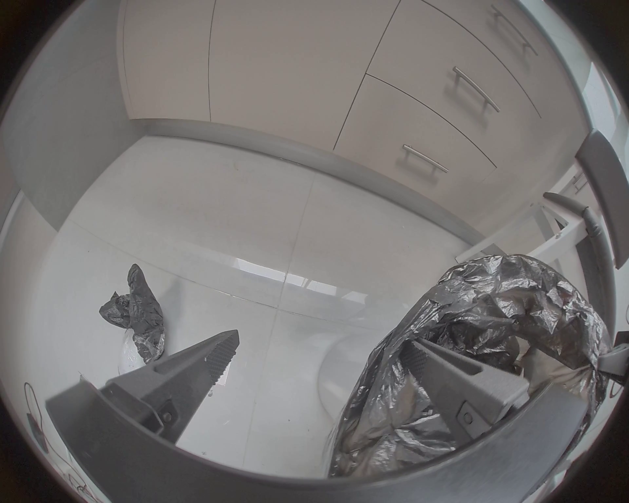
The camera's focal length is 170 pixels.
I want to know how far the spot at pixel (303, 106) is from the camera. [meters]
roughly 0.330 m
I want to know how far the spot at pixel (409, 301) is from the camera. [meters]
roughly 0.410 m
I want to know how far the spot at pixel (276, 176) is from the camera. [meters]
roughly 0.483 m
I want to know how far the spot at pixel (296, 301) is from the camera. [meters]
roughly 0.334 m
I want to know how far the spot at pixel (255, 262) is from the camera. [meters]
roughly 0.348 m
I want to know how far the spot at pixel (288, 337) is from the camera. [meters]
roughly 0.297 m
